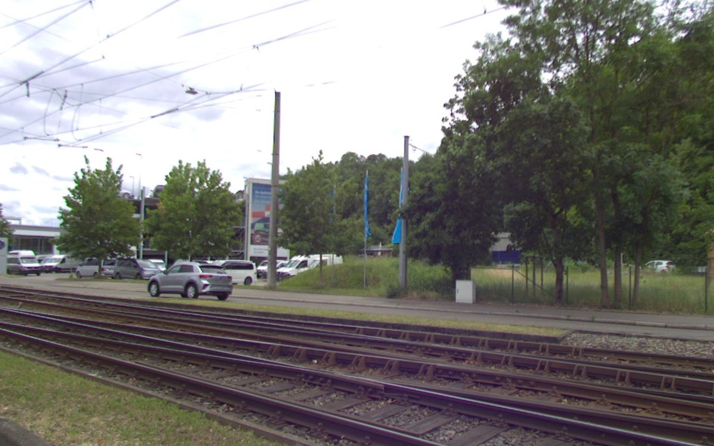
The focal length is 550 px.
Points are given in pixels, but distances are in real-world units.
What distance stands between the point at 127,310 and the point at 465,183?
481 inches

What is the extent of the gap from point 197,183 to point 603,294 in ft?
93.0

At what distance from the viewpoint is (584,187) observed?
72.9 feet

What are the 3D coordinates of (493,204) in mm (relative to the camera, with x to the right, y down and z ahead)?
(5670, -747, 22663)

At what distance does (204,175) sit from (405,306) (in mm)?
20506

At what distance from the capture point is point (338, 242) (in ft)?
97.9

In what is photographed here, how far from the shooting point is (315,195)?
105 ft

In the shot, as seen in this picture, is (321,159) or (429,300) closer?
(429,300)

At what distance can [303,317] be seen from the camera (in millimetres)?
14798

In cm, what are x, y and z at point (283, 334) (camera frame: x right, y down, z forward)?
(-157, 236, 1195)

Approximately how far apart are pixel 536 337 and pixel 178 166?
32965 mm

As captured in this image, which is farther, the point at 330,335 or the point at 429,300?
the point at 429,300

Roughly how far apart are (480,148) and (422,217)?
5308 mm

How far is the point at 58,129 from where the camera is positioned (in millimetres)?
21235

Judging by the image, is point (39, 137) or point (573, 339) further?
point (39, 137)

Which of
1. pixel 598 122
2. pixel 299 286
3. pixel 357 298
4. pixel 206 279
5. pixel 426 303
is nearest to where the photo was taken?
pixel 598 122

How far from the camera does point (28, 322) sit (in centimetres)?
1446

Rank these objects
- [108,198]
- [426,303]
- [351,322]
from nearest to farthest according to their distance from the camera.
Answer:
[351,322], [426,303], [108,198]

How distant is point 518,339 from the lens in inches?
450

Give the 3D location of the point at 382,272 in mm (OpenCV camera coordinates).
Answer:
(1620, 2972, 33826)

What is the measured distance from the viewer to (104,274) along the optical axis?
50.8m

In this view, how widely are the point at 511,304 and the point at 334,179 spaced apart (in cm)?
1207

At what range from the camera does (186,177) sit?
38.7 meters
